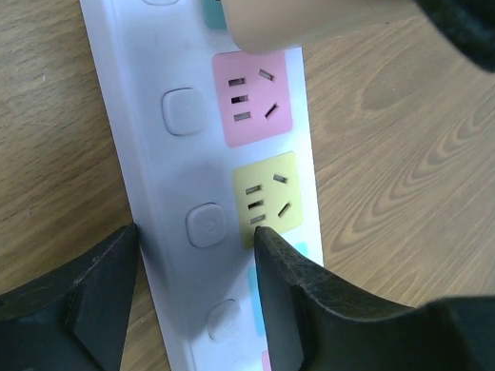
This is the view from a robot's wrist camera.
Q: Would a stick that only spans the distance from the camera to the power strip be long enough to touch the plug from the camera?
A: yes
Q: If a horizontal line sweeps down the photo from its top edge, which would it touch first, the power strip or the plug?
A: the plug
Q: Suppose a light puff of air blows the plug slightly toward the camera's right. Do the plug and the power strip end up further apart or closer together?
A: further apart
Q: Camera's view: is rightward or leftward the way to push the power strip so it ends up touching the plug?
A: rightward
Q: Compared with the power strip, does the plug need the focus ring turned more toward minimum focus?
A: yes
